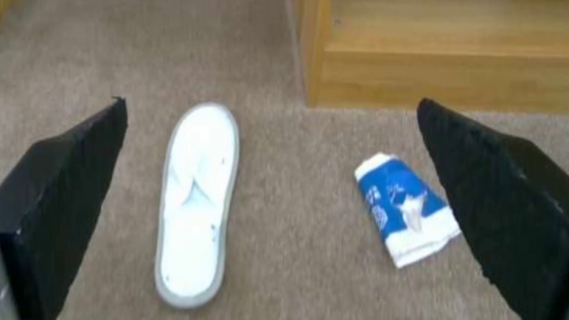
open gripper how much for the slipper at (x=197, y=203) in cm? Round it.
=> 9
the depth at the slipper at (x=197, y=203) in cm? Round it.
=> 47
